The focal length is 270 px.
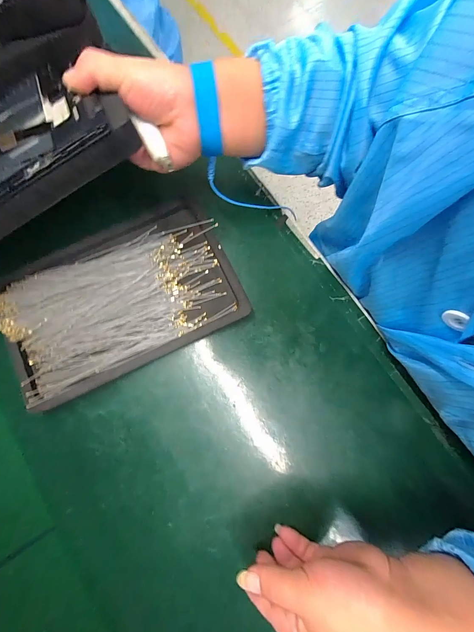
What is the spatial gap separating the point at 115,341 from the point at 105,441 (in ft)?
0.334

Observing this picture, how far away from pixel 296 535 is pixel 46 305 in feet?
1.099

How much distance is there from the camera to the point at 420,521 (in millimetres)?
289

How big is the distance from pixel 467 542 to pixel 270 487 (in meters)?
0.151

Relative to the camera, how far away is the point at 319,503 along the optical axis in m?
0.284

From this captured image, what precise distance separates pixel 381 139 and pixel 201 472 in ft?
1.075

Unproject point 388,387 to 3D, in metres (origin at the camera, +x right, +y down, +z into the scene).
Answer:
(0.158, 0.074, 0.302)

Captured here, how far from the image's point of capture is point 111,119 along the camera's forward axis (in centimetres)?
17.9

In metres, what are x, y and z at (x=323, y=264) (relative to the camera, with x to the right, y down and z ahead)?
(0.098, -0.061, 0.314)

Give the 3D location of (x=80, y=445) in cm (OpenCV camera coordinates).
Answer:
(-16.1, 13.1, 26.7)

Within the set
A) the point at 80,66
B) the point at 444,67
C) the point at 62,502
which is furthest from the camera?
the point at 62,502

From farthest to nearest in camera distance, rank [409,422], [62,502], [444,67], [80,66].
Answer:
[409,422] > [62,502] > [80,66] > [444,67]

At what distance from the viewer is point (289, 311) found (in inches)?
12.03

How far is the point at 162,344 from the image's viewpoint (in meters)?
0.277

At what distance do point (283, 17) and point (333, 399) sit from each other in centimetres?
191.3

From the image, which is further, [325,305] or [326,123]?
[325,305]

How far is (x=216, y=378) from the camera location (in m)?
0.292

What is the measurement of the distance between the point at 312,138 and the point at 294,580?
0.345 m

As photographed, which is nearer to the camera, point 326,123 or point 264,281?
point 326,123

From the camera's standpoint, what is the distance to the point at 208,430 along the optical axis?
285 mm

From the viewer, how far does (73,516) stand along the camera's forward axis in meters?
0.258

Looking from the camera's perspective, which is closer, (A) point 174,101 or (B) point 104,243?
(A) point 174,101

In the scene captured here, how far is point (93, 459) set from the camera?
0.266 m
